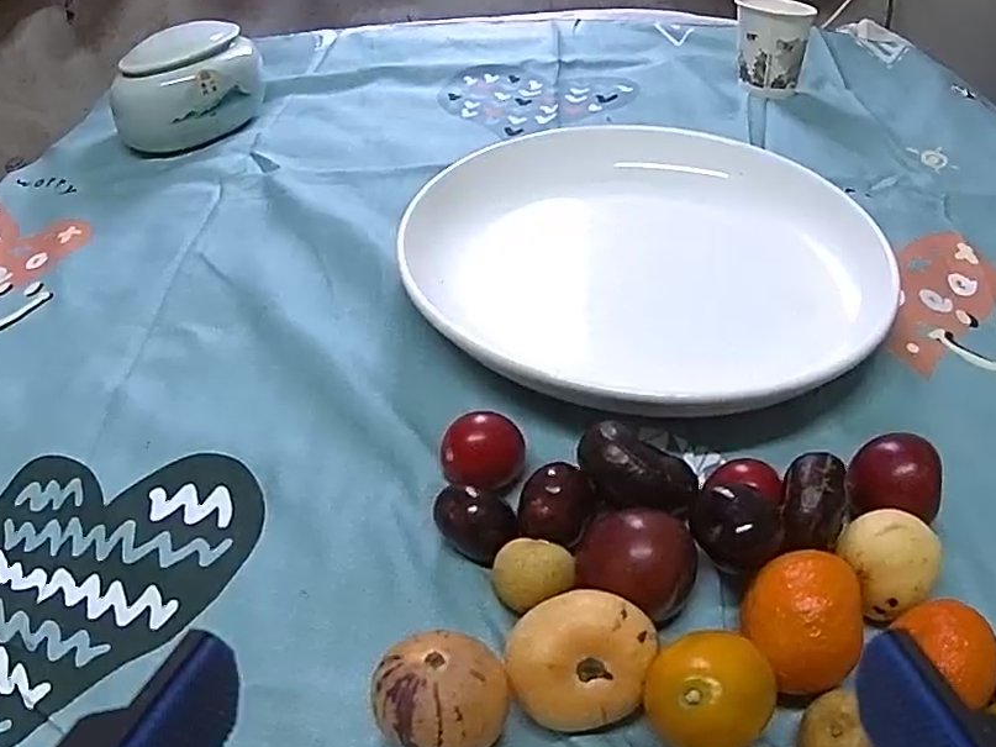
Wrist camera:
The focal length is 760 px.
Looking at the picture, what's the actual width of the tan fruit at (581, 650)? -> I'd estimate 4.5 cm.
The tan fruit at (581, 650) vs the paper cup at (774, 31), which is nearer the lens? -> The tan fruit is closer.
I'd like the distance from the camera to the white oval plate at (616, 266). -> I'd estimate 39.7 cm.
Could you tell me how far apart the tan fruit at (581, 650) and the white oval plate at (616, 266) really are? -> Around 23.7 cm, point to point.
